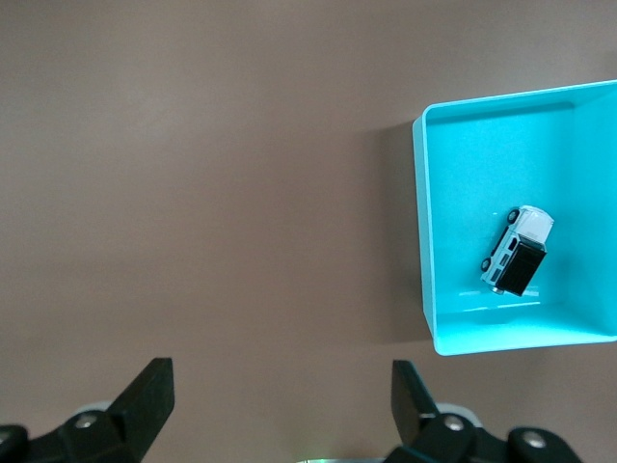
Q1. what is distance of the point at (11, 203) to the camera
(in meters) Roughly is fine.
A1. Approximately 0.58m.

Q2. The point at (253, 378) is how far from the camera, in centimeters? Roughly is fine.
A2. About 63cm.

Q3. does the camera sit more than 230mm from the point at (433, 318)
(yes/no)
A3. Yes

